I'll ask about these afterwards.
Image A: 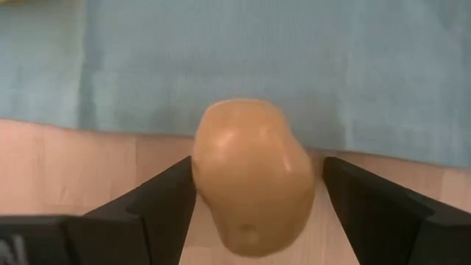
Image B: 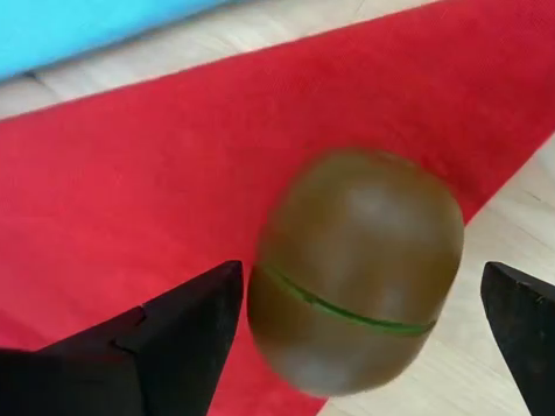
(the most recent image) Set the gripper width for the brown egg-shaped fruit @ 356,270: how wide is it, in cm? 4.8 cm
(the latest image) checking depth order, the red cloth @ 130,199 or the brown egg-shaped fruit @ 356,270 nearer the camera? The brown egg-shaped fruit
